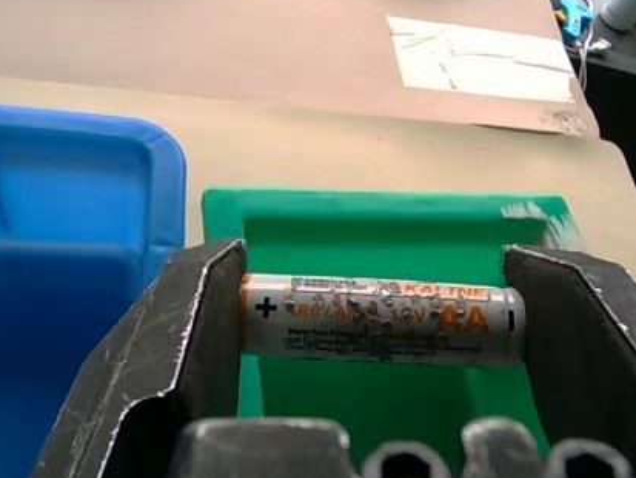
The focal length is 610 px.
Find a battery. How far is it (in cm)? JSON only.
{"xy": [381, 319], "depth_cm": 9.8}
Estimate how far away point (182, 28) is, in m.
0.284
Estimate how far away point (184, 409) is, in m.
0.062
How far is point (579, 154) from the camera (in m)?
0.311
